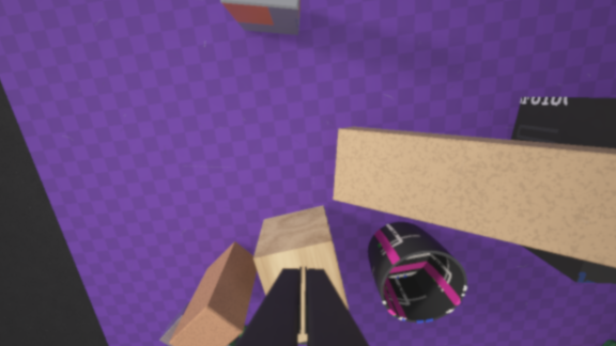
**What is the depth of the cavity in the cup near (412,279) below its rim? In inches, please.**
1.7 inches

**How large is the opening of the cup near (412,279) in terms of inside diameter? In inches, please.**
1.9 inches

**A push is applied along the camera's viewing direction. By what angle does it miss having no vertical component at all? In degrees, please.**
76 degrees

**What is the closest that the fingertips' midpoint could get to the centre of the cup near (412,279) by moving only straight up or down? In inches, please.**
3.4 inches

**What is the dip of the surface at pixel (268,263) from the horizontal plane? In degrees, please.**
0 degrees

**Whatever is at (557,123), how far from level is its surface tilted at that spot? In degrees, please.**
90 degrees

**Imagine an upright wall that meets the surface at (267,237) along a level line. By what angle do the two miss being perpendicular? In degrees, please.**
90 degrees

